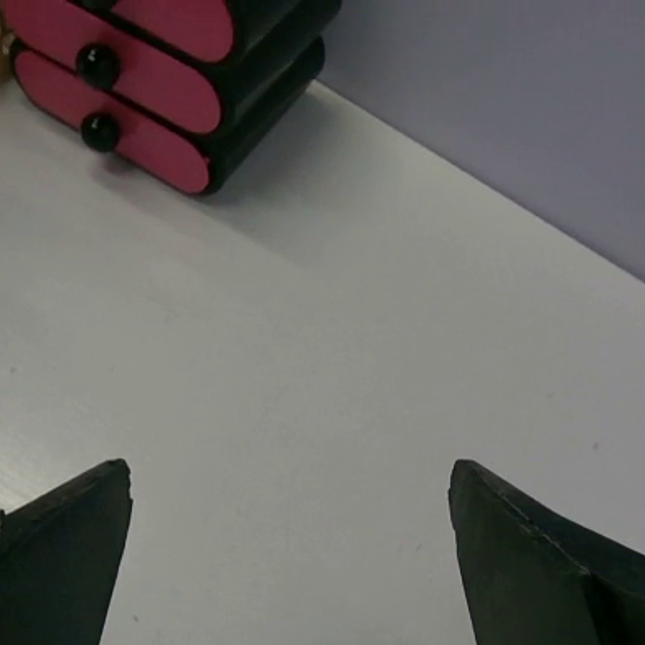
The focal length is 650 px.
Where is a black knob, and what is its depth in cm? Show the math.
Location: (96, 61)
Opposite edges: (76, 67), (121, 67)
Apparent size = 121 - 76 = 45 px
Real size ≈ 2.9 cm
Depth = focal length · real size / apparent size = 650 · 2.9 / 45 = 41.9 cm
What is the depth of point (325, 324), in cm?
50.8
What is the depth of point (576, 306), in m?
0.578
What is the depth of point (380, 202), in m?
0.581
